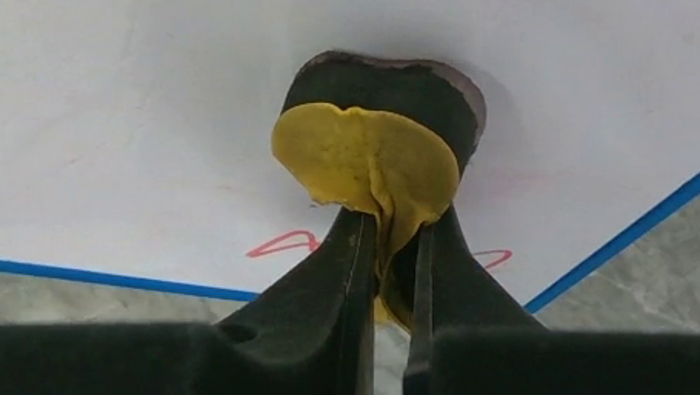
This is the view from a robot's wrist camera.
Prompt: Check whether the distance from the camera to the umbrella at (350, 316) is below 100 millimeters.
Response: not found

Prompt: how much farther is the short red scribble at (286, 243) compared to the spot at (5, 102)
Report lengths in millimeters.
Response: ~46 millimeters

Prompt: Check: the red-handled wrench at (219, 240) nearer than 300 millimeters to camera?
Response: not visible

